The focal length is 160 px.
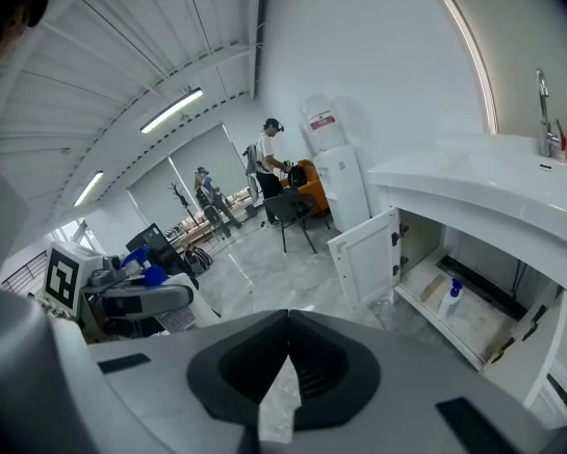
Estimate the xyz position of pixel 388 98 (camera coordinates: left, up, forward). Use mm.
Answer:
(-625, 790, 693)

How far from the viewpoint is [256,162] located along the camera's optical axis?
2148 mm

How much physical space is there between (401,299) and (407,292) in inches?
10.03

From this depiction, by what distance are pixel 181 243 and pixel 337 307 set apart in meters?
3.722

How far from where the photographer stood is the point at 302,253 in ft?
5.537

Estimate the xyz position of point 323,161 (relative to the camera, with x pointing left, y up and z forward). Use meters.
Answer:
(-0.340, 0.569, 1.298)

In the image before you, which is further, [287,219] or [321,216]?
[321,216]

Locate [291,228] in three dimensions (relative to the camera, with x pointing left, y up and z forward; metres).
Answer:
(-0.121, -0.024, 2.320)

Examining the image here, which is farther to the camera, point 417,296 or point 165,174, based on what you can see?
point 165,174

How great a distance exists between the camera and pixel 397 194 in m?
0.446

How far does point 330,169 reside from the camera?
1.269 m

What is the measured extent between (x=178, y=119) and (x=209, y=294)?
3782 millimetres

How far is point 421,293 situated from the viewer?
1.806ft

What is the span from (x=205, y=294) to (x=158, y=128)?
3615 millimetres

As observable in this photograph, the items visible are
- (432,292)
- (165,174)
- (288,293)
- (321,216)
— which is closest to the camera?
(432,292)

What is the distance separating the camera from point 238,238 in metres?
2.951

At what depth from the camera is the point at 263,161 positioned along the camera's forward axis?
2.098 meters

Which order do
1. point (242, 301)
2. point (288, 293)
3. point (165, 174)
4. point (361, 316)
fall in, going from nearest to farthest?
point (361, 316) < point (288, 293) < point (242, 301) < point (165, 174)

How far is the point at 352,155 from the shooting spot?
125.4 centimetres

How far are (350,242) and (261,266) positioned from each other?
1.459m

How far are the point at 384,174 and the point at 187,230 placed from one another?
14.351 feet

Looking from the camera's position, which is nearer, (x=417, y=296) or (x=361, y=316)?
(x=417, y=296)

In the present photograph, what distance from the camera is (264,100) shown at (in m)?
2.911
